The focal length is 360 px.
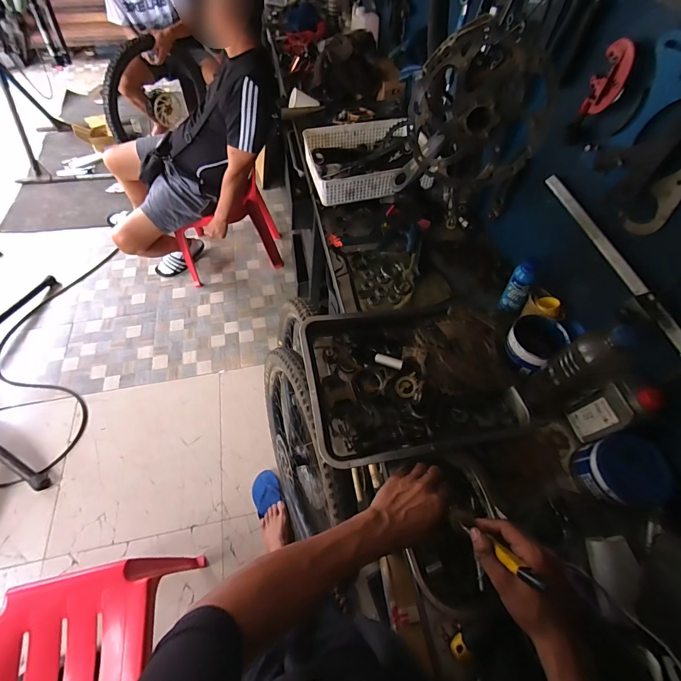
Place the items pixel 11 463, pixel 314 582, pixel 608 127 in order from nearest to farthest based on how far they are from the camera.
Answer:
1. pixel 314 582
2. pixel 608 127
3. pixel 11 463

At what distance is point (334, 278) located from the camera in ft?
2.849

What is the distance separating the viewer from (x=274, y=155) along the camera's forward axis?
2.129 metres

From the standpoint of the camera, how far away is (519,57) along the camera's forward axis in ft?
1.473

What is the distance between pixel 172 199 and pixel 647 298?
1.610 meters

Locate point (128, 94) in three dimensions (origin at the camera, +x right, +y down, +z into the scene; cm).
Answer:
(-132.6, -154.1, 210.9)

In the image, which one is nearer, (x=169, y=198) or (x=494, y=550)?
(x=494, y=550)

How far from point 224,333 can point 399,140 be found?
4.035 ft

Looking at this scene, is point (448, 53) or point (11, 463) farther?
point (11, 463)

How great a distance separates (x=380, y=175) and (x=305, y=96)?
572 mm

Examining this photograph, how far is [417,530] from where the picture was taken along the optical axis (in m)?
0.514

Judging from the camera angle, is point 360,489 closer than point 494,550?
No

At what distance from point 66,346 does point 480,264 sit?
1851 mm

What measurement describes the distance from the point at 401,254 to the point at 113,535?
1393 mm

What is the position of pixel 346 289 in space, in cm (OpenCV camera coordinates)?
(1.2, -12.5, 85.3)

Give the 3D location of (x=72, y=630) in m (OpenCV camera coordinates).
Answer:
(-0.623, 0.666, 0.886)

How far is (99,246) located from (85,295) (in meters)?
0.347

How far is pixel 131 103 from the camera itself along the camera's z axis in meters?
2.141

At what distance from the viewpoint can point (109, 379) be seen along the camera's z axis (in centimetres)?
162.3

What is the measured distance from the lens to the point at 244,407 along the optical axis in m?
1.581

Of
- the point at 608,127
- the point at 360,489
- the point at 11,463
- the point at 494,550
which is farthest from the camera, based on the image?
the point at 11,463

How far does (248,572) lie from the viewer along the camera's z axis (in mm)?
407

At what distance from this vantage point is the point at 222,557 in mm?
1305
